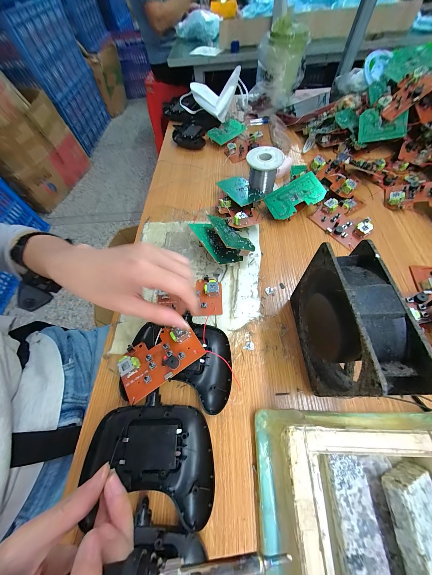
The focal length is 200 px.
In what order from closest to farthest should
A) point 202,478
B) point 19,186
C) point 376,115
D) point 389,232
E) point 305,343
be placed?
point 202,478 → point 305,343 → point 389,232 → point 376,115 → point 19,186

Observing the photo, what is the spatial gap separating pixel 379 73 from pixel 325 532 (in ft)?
2.458

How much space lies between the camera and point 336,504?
0.163 m

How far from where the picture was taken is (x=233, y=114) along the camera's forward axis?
548 mm

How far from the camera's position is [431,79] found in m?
0.350

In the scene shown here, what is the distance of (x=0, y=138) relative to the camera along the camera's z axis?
1.177 metres

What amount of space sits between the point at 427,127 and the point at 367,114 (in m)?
0.107

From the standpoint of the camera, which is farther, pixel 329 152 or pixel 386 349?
pixel 329 152

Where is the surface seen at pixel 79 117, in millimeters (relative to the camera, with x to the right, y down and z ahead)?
(-1177, -1467, 1699)

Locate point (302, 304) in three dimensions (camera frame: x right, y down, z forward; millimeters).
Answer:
(109, 22, 247)

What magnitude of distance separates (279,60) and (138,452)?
74.8 centimetres

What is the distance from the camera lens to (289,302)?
270 mm

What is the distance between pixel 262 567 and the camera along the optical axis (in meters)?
0.104

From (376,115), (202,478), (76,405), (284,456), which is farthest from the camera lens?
(376,115)

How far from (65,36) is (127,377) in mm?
2641

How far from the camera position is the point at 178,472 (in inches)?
7.58

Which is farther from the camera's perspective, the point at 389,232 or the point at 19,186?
the point at 19,186

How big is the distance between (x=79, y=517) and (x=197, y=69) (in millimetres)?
1259

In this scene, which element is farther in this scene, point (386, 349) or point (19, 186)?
point (19, 186)

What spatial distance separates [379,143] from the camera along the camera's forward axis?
1.303ft

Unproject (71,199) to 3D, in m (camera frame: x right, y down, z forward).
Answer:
(-1.115, -0.684, 1.534)

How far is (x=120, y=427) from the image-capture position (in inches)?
8.14

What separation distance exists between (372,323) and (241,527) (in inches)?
8.32
